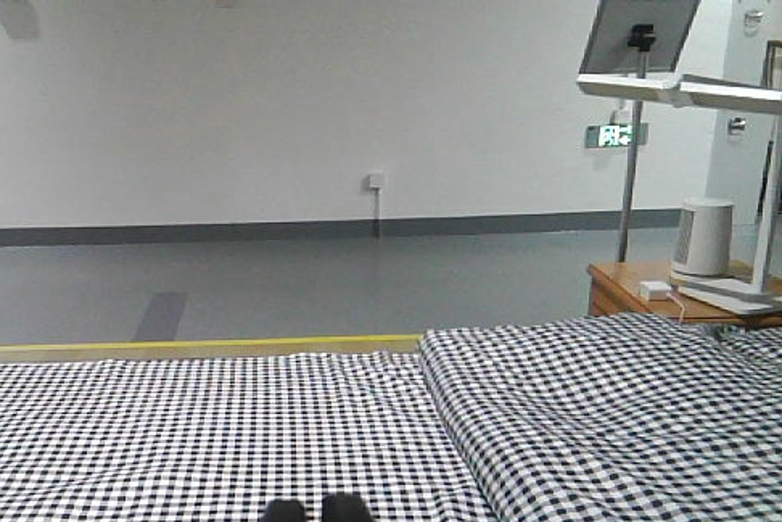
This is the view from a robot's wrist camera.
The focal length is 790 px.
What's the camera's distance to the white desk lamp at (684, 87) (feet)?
Roughly 5.0 feet.

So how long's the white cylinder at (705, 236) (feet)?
Roughly 0.6 feet.

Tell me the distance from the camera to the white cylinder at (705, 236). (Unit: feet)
Roughly 6.2 feet.

